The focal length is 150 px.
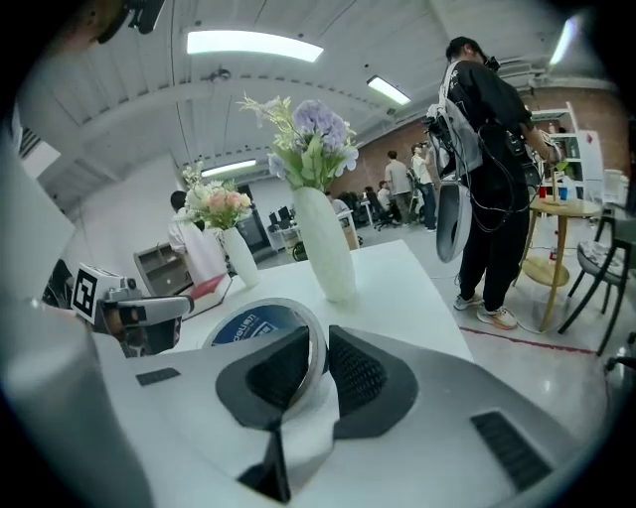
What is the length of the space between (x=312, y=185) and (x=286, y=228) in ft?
11.59

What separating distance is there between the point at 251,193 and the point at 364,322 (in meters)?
5.36

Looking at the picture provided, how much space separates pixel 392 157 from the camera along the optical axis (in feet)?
8.96

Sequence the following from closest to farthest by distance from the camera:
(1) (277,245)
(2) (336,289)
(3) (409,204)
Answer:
1. (2) (336,289)
2. (3) (409,204)
3. (1) (277,245)

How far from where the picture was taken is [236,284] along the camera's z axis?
584mm

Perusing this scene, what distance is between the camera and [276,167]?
20.5 centimetres

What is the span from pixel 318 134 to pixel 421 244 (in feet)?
8.38

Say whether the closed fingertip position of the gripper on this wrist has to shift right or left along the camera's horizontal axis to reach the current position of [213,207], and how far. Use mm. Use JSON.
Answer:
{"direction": "left", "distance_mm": 290}

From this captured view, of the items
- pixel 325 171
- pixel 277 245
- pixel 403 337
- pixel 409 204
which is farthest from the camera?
pixel 277 245

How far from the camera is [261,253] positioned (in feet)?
15.87

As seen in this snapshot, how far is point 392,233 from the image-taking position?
3.08m

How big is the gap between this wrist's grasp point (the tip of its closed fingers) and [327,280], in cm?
14.8

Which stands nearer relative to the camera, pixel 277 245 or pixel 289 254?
pixel 289 254

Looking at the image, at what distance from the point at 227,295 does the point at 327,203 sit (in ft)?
1.65

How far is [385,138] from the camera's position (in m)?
3.37

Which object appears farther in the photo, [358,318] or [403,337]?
[358,318]

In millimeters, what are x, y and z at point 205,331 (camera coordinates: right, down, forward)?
(-285, 197, 298)

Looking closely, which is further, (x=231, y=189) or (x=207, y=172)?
(x=207, y=172)

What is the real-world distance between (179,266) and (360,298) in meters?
2.43

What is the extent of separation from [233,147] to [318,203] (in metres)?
3.69

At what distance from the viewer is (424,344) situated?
5.30 inches

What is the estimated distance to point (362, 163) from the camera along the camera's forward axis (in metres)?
4.23

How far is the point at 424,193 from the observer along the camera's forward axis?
2305 mm

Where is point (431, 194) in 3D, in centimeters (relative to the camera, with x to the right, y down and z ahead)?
(202.4, -105.3, 222.8)

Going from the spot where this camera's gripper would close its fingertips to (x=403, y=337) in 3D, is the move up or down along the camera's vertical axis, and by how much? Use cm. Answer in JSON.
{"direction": "down", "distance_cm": 5.1}

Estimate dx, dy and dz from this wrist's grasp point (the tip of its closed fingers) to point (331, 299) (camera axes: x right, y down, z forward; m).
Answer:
(0.030, 0.032, 0.166)

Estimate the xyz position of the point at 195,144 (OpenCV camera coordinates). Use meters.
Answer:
(-2.185, -1.932, 1.845)
